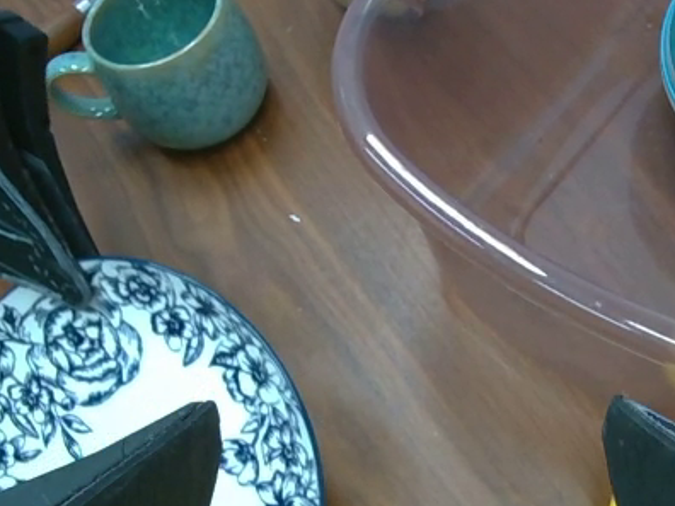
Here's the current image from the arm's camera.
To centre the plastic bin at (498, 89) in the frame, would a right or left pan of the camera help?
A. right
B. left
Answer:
A
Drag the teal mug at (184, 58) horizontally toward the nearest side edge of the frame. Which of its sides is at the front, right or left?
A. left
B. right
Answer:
A
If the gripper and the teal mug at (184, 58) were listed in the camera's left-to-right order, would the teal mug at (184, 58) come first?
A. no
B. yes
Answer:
B
